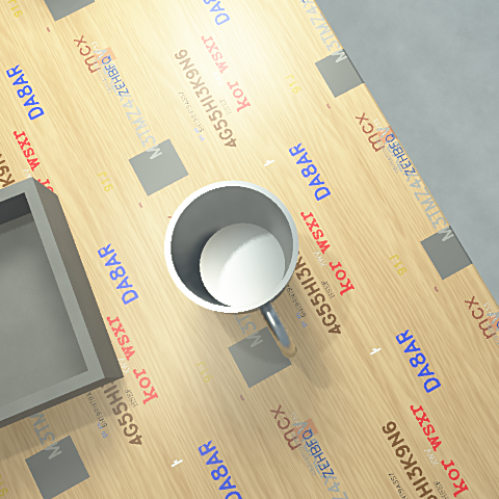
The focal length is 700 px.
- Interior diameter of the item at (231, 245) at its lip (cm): 7.7
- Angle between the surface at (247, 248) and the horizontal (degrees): 0
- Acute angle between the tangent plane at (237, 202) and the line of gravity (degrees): 5
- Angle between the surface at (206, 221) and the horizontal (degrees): 84
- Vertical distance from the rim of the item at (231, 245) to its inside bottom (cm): 8.0
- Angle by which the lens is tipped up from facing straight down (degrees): 11
